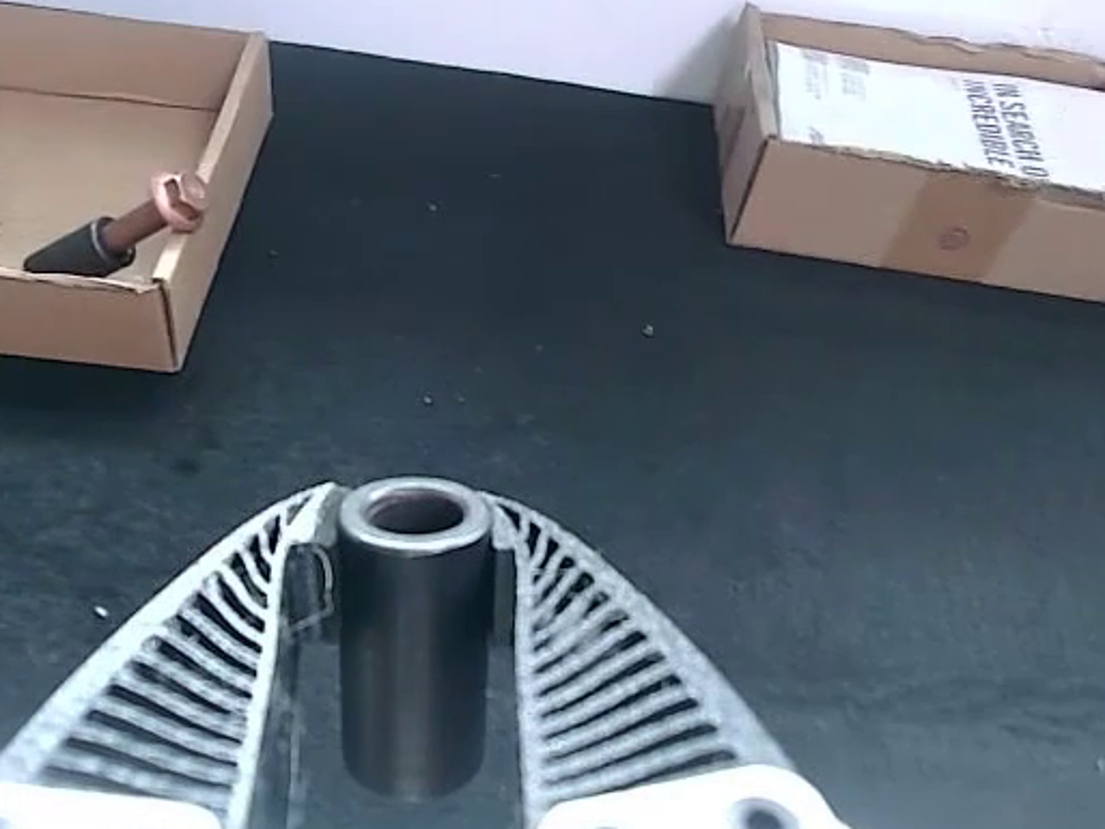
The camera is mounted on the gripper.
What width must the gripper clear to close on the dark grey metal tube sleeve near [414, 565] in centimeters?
approx. 1.8 cm
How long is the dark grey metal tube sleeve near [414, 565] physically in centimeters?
approx. 4.1 cm
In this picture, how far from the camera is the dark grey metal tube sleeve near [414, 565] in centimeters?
approx. 11.2 cm
